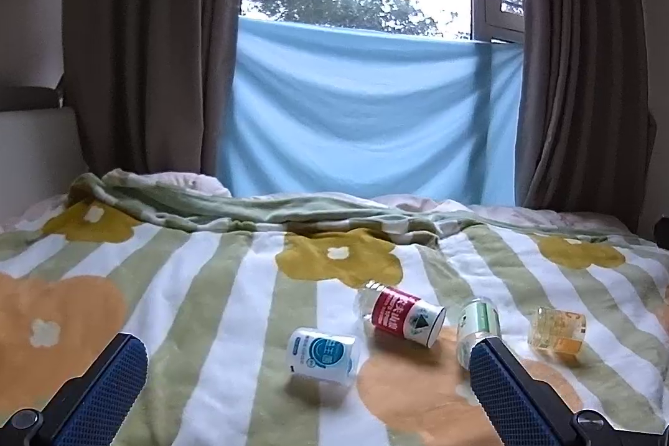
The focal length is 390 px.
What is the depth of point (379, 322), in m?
0.509
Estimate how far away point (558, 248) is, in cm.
71.3
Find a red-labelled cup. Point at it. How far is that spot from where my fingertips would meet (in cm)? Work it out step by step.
Where the fingertips would meet: at (309, 331), depth ≈ 13.1 cm
Red-labelled cup: at (401, 314), depth ≈ 48.9 cm
Ahead = object depth - fingertip depth = 48.9 - 13.1 = 35.8 cm
Right of the fingertips ≈ 12.1 cm
Down from the fingertips ≈ 7.6 cm
Straight-line distance = √(ahead² + right² + down²) = √(35.8² + 12.1² + 7.6²) = 38.5 cm
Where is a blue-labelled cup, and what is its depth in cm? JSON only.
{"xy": [323, 357], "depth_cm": 40.2}
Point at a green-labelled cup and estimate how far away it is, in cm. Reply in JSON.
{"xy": [477, 323], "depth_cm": 43.8}
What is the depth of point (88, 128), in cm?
105.0
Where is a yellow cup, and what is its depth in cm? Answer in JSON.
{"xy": [557, 335], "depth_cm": 43.7}
